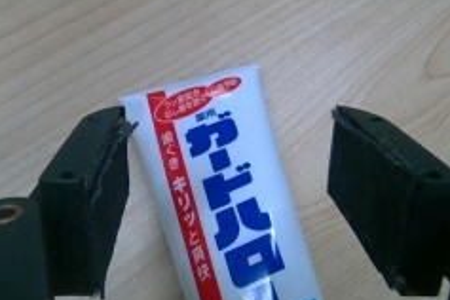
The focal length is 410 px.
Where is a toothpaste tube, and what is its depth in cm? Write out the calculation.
Position in the image: (204, 139)
Endpoints: (168, 235), (292, 199)
Apparent span = √((292 - 168)² + (235 - 199)²) = 129 px
Real span ≈ 4.5 cm
Depth = focal length × real span / apparent span = 410 × 4.5 / 129 = 14.3 cm
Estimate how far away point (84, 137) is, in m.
0.09
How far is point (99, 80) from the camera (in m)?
0.19
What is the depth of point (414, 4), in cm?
20.5
